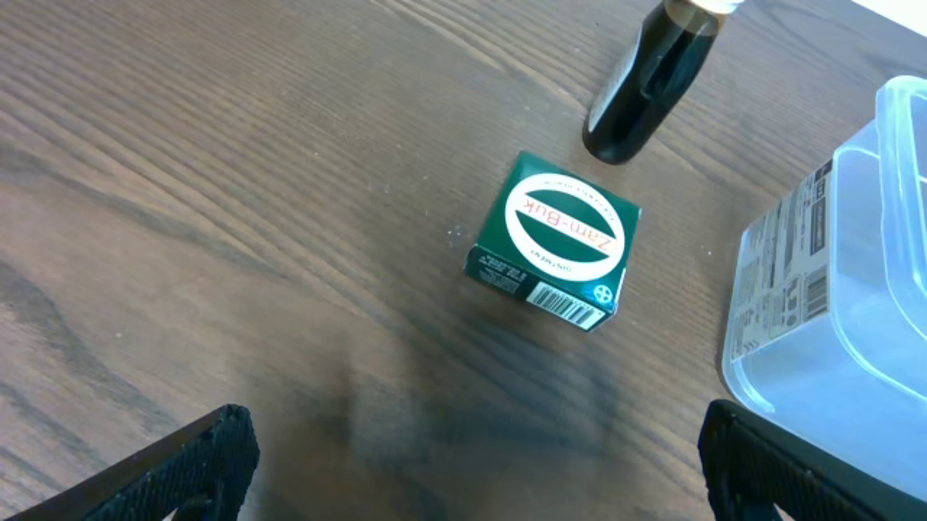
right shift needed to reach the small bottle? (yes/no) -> Yes.
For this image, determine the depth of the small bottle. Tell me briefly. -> Roughly 21.6 cm.
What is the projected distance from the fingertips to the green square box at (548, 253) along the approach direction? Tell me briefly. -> About 10.9 cm along the axis.
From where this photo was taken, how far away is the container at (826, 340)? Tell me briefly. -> Estimated at 15.7 cm.
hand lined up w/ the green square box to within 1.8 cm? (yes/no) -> No.
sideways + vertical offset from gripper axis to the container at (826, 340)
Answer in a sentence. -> The gripper should go 12.2 cm right and 2.1 cm down.
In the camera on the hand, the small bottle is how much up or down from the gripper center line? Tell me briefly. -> 5.8 cm up.
